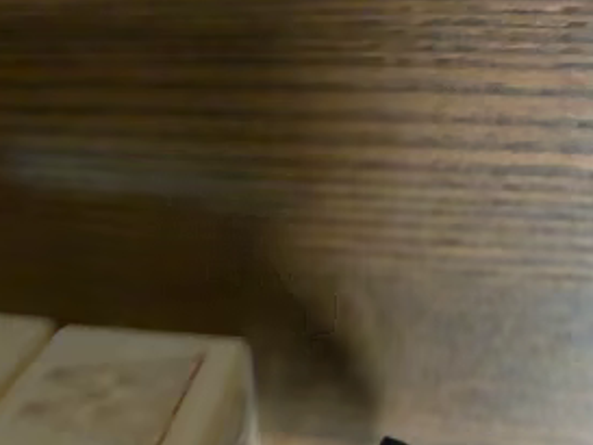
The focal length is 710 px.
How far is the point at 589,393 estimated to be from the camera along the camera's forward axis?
9.4cm

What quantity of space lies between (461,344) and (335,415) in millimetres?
22

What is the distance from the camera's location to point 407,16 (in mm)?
78

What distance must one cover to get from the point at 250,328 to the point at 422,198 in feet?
0.102

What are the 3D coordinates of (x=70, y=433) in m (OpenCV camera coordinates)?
(-0.027, 0.025, 0.083)

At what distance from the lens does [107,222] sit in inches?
3.81

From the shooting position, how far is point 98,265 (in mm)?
100

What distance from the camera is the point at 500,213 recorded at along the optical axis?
86 mm

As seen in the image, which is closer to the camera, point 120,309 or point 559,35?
point 559,35

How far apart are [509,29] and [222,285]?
0.049 meters

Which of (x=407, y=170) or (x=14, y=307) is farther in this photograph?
(x=14, y=307)

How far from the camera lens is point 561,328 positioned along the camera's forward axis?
9.0cm

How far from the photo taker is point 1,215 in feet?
0.327

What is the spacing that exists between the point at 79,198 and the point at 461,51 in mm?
53

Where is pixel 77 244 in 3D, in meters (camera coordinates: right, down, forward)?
(-0.031, 0.003, 0.099)

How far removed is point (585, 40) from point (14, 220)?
0.077 metres

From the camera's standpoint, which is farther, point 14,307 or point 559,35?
point 14,307

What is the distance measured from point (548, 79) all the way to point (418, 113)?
15mm

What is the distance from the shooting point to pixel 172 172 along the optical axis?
0.301ft

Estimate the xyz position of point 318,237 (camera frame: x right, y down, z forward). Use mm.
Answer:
(3, 2, 92)

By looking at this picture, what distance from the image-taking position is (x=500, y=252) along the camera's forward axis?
88mm
